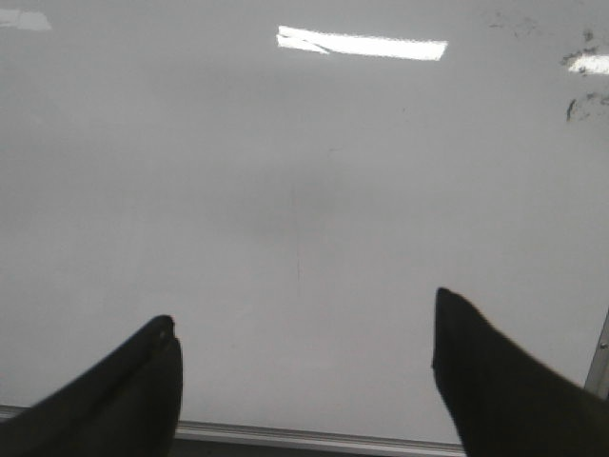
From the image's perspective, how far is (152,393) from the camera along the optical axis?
0.097 metres

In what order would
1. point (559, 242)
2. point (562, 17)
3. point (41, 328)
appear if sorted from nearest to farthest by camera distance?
1. point (562, 17)
2. point (559, 242)
3. point (41, 328)

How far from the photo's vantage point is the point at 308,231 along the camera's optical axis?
35.4cm

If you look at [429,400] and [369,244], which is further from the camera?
[429,400]

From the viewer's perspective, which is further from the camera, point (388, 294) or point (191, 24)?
point (388, 294)

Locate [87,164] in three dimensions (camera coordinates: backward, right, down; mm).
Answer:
(-344, -156, -39)

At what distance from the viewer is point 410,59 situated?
31.3 centimetres

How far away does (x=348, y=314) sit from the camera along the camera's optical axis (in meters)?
0.375

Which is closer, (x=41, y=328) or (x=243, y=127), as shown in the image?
(x=243, y=127)

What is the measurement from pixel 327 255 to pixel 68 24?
0.240m

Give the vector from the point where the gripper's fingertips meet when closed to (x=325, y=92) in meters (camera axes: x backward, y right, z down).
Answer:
(-0.205, 0.014, -0.117)

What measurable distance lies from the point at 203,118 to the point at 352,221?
0.430ft

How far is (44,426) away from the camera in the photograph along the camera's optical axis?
2.73 inches

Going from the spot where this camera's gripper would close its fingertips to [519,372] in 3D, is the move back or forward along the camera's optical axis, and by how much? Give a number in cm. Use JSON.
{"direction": "back", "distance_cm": 3.5}

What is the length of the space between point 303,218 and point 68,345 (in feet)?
0.741

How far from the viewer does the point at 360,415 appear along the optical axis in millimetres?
408

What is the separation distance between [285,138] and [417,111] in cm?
9.3

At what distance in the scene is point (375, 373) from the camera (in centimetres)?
39.3

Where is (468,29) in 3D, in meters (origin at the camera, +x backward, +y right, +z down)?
(-0.306, 0.108, -0.121)

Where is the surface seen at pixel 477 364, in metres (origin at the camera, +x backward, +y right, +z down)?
(-0.093, 0.035, 0.029)

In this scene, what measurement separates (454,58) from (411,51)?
29mm

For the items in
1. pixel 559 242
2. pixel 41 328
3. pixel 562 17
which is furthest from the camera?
pixel 41 328

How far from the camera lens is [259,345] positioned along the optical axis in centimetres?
38.7

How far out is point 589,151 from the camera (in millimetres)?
327

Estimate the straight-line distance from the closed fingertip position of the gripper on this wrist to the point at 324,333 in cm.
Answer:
27.3

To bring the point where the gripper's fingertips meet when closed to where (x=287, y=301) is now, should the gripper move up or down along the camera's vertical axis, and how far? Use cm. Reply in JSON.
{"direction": "down", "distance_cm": 3.5}

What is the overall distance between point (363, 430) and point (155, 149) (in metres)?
0.294
